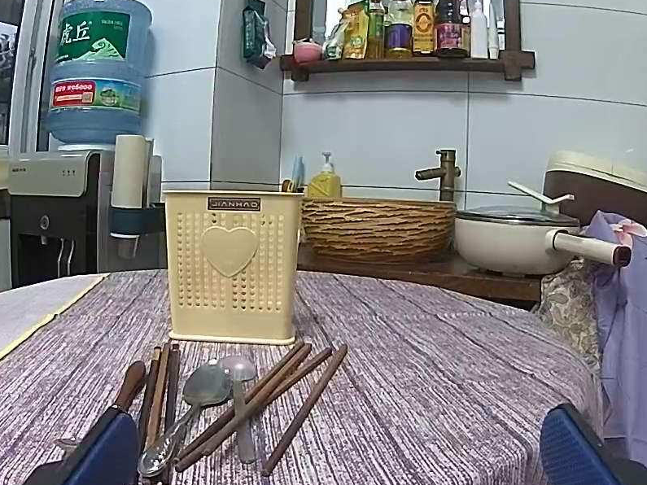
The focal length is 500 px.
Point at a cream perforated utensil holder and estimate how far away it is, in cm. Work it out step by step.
Location: (230, 242)
Opposite edges: (168, 265), (295, 268)
Span in pixels = √((295 − 168)² + (268 − 265)²) = 127 px
Real span ≈ 13.0 cm
Distance = focal length × real span ÷ span in pixels = 500 × 13.0 ÷ 127 = 51.2 cm
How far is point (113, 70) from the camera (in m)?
1.07
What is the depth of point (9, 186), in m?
1.07
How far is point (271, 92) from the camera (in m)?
1.48
